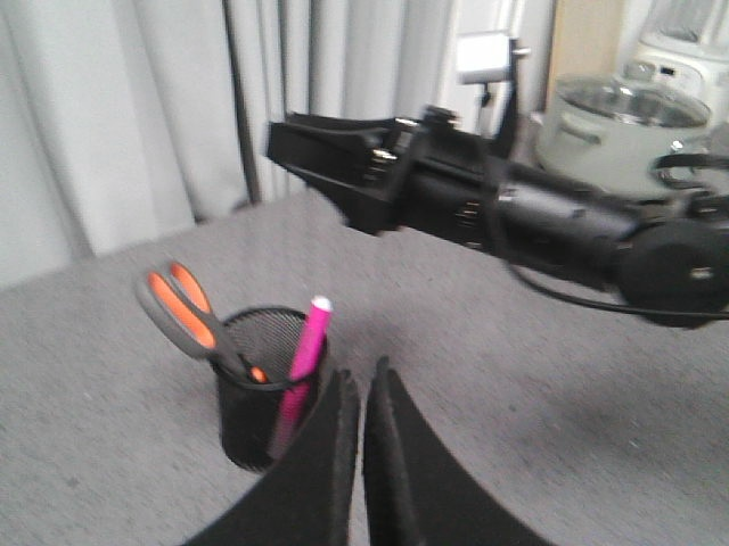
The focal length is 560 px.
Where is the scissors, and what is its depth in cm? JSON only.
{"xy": [171, 295], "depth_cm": 36.8}
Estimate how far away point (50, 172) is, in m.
0.588
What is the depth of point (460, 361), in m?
0.559
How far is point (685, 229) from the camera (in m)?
0.271
